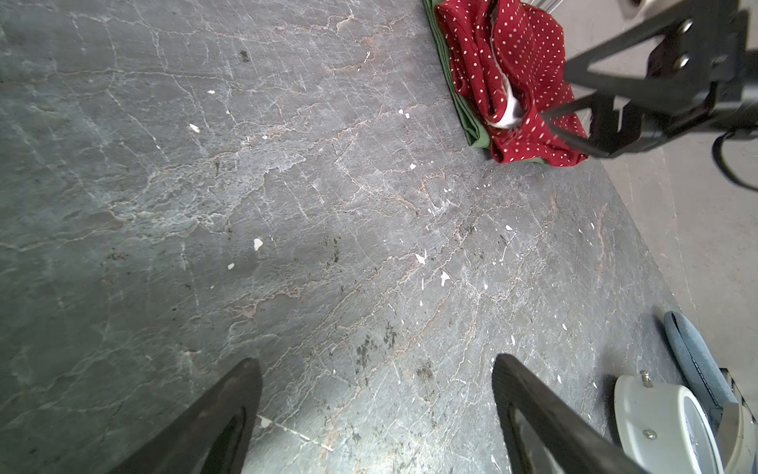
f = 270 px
Suppose a grasp at the current spot misses the dark green skirt at pixel (476,132). Seen from the camera, which side of the empty grasp is the dark green skirt at pixel (476,132) on, right or left?
[1] left
[2] right
2
Would the red polka-dot skirt at pixel (529,53) sit on the left once the photo is rotated through 180 degrees?
[1] no
[2] yes
2
If I draw an arrow from the gripper to the dark green skirt at pixel (476,132), does it point right or left?
[1] left
[2] right
2
Pushing the red polka-dot skirt at pixel (529,53) from its left side in the image, would it travel toward the edge or the middle of the photo?
[1] the middle
[2] the edge
2
If the gripper ignored the item closer to the image's top edge, which of the red polka-dot skirt at pixel (529,53) or the dark green skirt at pixel (476,132) would it pick?
[1] the red polka-dot skirt
[2] the dark green skirt
2
